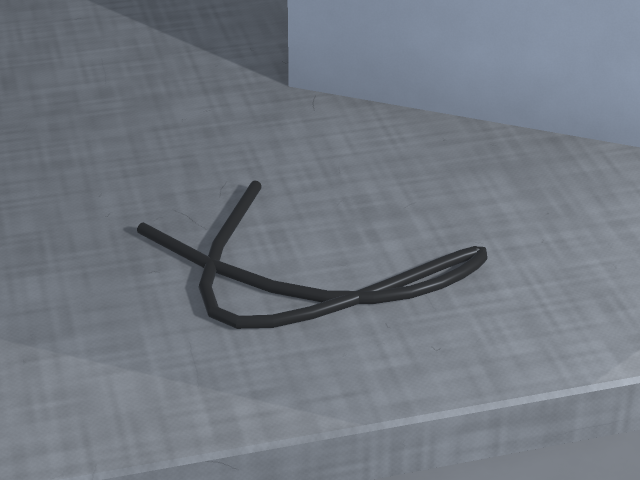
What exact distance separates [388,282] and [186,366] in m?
0.099

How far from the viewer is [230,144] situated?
0.755 m

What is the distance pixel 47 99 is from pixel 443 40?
213 mm

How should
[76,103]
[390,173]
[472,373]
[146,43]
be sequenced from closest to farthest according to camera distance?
[472,373]
[390,173]
[76,103]
[146,43]

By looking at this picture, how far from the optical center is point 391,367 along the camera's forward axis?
0.609 metres

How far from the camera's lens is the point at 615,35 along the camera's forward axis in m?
0.725

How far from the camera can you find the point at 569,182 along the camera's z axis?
28.57 inches

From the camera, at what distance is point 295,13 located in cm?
77.9

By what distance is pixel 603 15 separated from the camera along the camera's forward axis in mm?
721

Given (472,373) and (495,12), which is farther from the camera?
(495,12)

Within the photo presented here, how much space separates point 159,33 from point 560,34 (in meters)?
0.245

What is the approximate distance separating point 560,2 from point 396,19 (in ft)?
0.282

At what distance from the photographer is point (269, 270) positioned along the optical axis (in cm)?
66.5

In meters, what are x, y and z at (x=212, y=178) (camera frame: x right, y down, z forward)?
(-0.053, -0.030, 0.729)

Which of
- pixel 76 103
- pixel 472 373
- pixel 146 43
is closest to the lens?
pixel 472 373

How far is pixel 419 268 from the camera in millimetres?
656

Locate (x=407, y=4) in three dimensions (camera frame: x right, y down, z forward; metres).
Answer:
(0.044, -0.119, 0.754)

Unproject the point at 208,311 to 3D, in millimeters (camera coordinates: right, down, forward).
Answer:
(-47, 30, 633)

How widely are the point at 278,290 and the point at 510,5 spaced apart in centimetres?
19.9

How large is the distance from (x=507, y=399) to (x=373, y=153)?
0.195 m

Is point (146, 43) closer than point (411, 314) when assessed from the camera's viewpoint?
No

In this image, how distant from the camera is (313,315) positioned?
63.2 centimetres

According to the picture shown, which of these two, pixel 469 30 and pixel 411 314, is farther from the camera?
pixel 469 30
